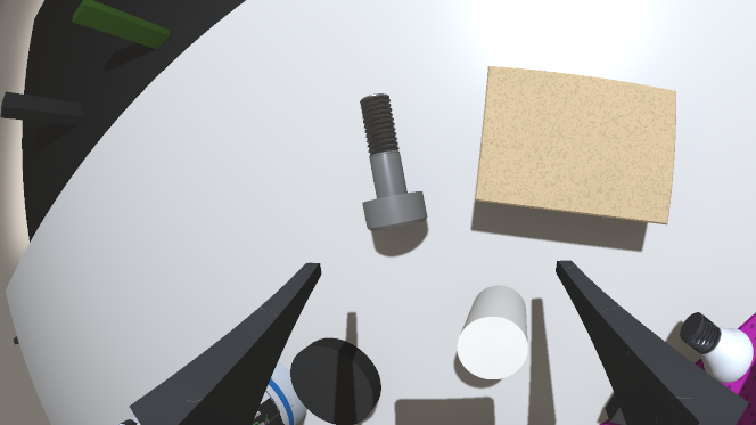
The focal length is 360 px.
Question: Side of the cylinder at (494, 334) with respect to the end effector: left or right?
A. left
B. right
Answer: B.

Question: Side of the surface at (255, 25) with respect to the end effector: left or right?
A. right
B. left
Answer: B.

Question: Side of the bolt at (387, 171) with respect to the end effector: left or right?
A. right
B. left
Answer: B.

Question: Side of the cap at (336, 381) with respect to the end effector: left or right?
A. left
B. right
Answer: A.

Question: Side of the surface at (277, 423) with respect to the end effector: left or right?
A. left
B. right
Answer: A.

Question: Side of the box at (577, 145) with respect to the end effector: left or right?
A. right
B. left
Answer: A.

